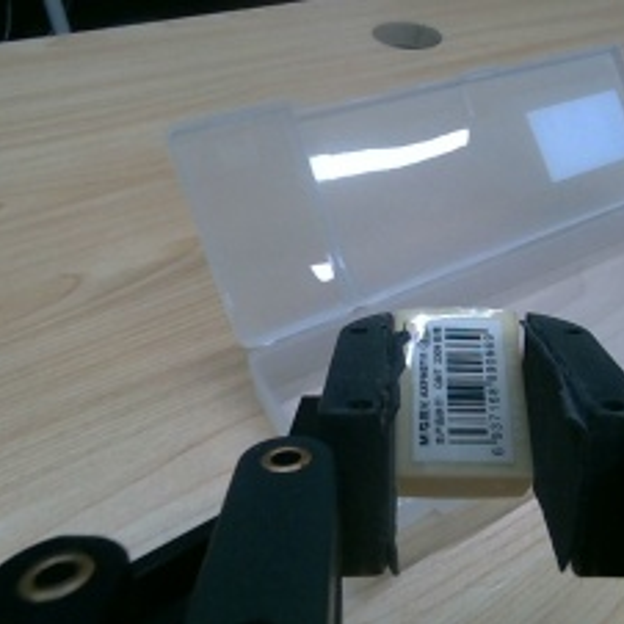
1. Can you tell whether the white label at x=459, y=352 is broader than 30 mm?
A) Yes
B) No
B) No
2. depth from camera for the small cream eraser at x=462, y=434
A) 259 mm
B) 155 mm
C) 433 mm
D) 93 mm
D) 93 mm
